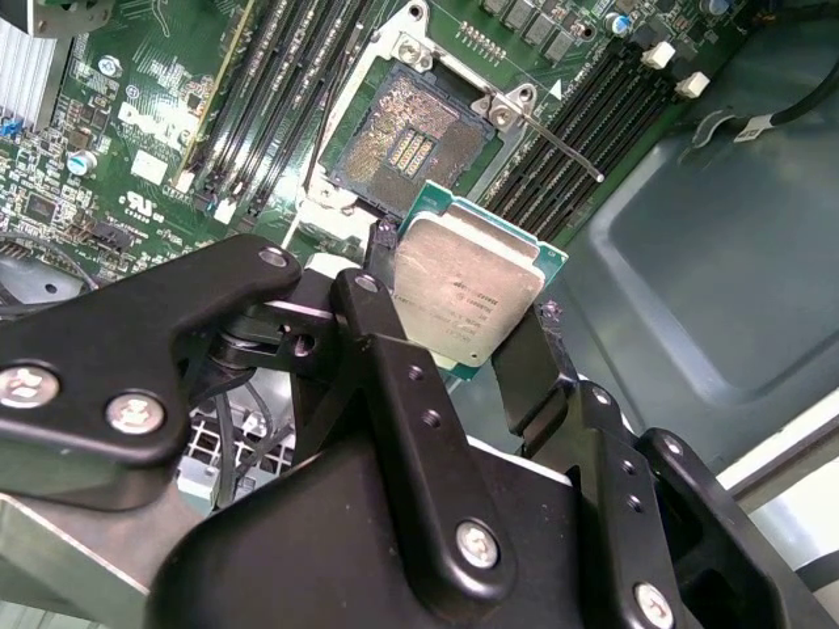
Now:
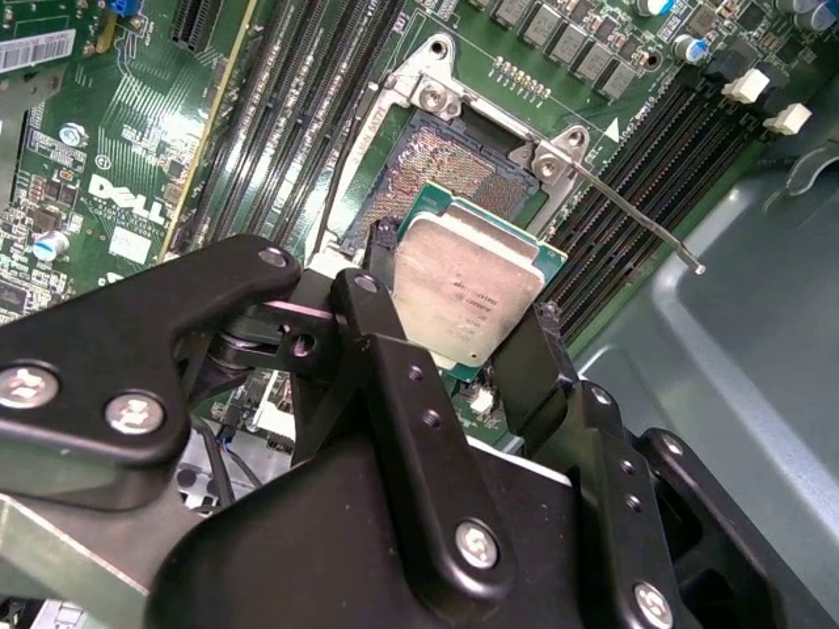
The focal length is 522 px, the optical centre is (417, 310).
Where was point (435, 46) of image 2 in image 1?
[413, 9]
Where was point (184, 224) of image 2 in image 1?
[199, 145]
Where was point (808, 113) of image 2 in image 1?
[707, 80]
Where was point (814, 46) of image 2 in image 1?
[716, 29]
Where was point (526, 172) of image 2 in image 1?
[484, 120]
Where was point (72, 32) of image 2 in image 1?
out of view
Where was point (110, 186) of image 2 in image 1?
[137, 113]
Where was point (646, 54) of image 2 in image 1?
[583, 26]
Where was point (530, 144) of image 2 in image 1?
[488, 96]
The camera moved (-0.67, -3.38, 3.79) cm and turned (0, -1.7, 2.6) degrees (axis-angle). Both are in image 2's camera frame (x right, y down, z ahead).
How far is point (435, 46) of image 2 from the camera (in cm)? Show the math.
Same point in image 1: (413, 9)
Lens distortion: small
Without the rotation = (413, 9) rotated by (0, 1.7, -2.6) degrees = (415, 9)
Disparity in y = 9 - 46 = -37 px
Pixels from centre = 9 - 310 = -301 px
Depth = (focal length × move down - pixels from centre × move ahead) / disparity = (522 × (-3.38) - (-301) × 3.79) / (-37) = (-1764.36 - (-1140.79)) / (-37) = -623.57 / (-37) = 16.9 cm
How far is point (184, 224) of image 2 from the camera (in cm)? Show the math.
Same point in image 1: (199, 145)
Lens distortion: small
Without the rotation = (199, 145) rotated by (0, 1.7, -2.6) degrees = (210, 157)
Disparity in y = 157 - 224 = -67 px
Pixels from centre = 157 - 310 = -153 px
Depth = (focal length × move down - pixels from centre × move ahead) / disparity = (522 × (-3.38) - (-153) × 3.79) / (-67) = (-1764.36 - (-579.87)) / (-67) = -1184.49 / (-67) = 17.7 cm
